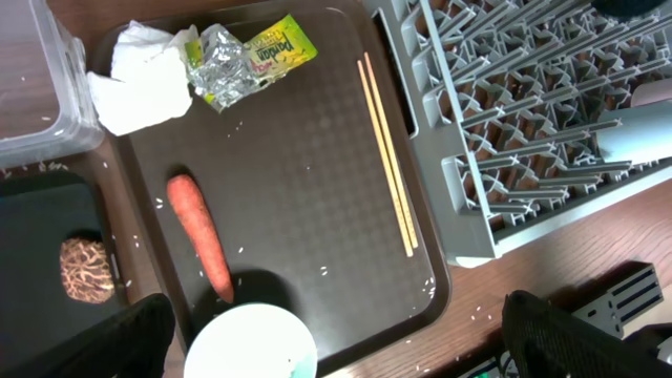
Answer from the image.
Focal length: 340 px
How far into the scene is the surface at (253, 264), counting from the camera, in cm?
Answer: That's 36.3 cm.
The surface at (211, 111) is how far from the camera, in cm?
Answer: I'd say 35.6 cm.
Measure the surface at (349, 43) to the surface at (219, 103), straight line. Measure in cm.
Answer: Looks like 16.5 cm.
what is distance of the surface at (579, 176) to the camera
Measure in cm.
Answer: It's 45.0 cm away.
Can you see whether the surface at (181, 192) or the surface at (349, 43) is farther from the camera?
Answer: The surface at (349, 43) is the farther one.
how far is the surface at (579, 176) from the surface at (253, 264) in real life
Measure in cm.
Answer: Straight line: 43.0 cm.
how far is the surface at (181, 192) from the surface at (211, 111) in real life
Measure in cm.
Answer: Close to 9.2 cm.
